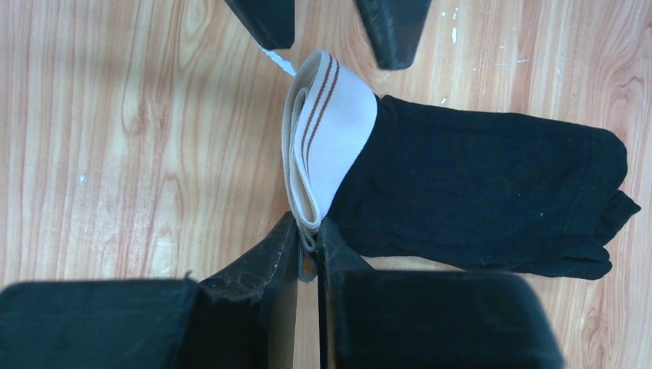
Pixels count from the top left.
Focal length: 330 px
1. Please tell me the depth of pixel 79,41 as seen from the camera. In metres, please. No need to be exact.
0.13 m
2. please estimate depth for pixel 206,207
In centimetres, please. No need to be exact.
15 cm
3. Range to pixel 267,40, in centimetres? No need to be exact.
11 cm
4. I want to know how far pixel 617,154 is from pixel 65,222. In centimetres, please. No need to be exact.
30 cm
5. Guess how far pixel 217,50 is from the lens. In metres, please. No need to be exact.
0.15 m
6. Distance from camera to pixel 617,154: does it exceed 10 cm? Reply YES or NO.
YES
